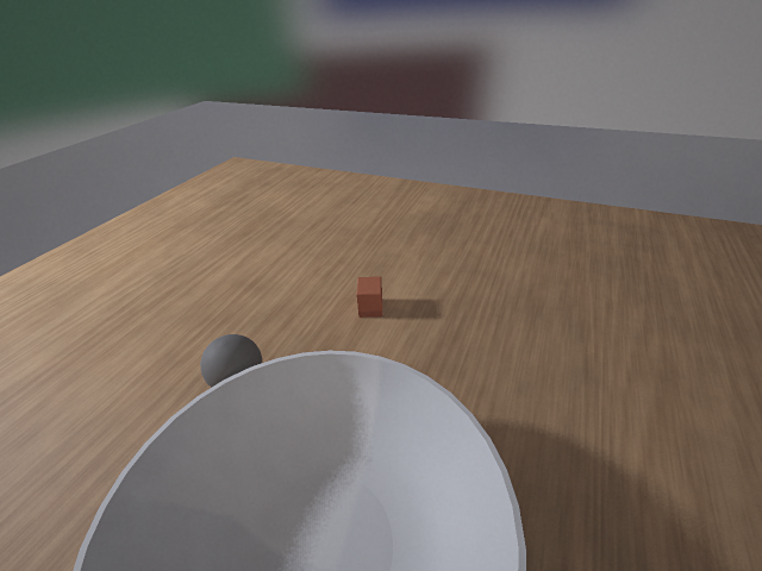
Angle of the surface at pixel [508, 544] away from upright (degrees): 18
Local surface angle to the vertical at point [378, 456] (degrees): 62
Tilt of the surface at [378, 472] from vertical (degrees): 83
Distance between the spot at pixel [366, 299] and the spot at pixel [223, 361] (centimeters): 12.6
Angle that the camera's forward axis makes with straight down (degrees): 52
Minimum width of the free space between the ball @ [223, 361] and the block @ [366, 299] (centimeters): 9.2
